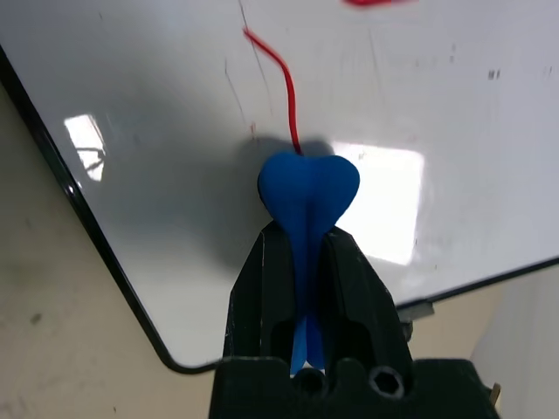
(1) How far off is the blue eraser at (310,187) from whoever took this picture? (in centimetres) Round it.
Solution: Roughly 11 centimetres from the viewpoint.
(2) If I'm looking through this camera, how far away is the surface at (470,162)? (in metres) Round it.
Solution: That's 0.14 metres.
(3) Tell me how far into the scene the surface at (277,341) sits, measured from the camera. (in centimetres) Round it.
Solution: It's 8 centimetres away.
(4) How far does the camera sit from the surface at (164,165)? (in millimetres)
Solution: Close to 121 millimetres.
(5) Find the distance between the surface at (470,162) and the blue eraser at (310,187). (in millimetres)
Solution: Straight line: 74 millimetres.
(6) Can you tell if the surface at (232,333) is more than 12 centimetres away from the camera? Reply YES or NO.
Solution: NO
